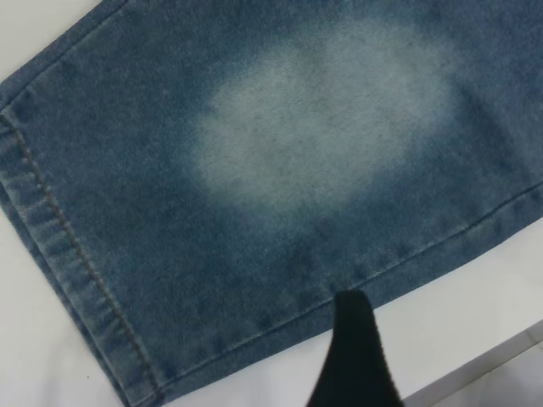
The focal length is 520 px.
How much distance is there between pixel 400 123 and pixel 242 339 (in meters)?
0.136

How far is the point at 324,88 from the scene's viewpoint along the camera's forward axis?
0.259 metres

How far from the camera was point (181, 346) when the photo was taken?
25.3 centimetres

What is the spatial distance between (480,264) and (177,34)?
0.657 feet

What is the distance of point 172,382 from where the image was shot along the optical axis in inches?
9.93

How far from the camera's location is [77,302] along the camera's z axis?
245 millimetres

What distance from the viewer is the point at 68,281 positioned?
0.240m

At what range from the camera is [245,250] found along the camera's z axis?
25.5 cm

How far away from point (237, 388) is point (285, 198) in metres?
0.099

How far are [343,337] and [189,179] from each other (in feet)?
0.528

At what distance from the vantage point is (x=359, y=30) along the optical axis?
264mm

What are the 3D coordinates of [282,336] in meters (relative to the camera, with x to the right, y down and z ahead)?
(0.002, 0.063, 0.256)

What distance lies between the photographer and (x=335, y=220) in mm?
264

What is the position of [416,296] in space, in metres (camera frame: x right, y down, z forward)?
(0.075, 0.048, 0.283)

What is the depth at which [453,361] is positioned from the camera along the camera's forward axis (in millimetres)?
288

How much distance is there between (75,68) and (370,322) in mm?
193

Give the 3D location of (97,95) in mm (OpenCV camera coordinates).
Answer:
(-83, -52, 241)

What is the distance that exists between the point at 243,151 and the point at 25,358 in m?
0.142
